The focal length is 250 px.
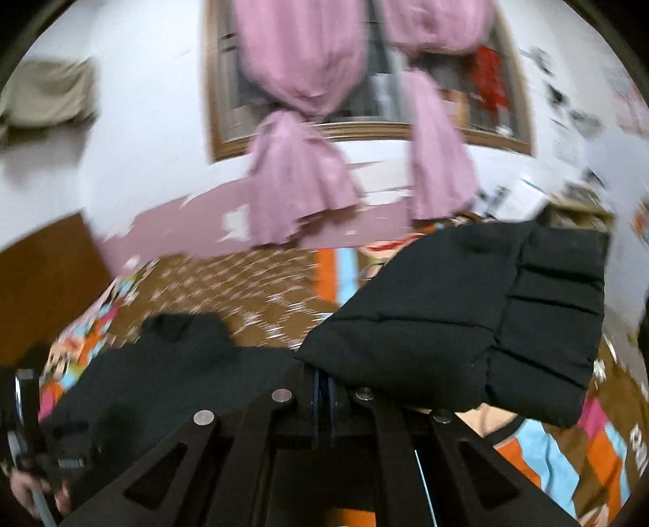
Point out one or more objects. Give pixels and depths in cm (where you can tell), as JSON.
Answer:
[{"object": "bedspread", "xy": [252, 292], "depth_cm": 66.9}, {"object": "sleeve", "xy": [479, 324]}]

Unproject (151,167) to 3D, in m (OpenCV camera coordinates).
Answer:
(-0.831, -0.567, 0.923)

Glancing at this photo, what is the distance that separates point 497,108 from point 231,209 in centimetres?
153.2

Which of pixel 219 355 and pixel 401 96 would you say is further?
pixel 401 96

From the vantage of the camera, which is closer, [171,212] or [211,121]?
[211,121]

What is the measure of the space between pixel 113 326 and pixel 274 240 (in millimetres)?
760

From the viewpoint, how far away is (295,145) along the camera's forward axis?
0.890 m

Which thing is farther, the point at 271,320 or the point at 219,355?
the point at 271,320

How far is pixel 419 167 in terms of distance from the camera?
952 millimetres

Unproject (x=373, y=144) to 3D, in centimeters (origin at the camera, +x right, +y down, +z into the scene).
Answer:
(23.1, -60.1, 95.3)

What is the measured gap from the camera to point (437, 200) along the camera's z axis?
98.9cm

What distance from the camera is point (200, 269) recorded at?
3.008 ft

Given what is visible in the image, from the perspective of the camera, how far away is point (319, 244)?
45.09 inches

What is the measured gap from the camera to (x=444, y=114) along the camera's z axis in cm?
83.3

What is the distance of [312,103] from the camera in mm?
860

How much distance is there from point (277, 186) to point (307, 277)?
1.384 ft

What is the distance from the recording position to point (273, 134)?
88.2cm

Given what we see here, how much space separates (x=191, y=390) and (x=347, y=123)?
1.091 m
